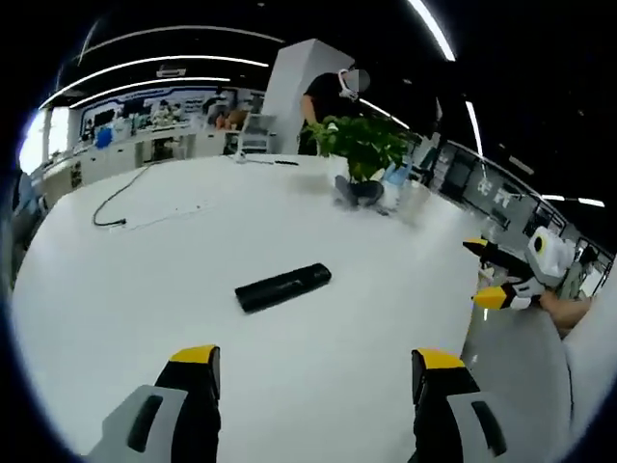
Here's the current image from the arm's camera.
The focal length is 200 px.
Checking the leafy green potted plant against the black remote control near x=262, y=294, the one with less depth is the black remote control.
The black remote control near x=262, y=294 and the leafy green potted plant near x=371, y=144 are 54 cm apart.
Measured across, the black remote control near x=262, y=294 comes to 4 cm.
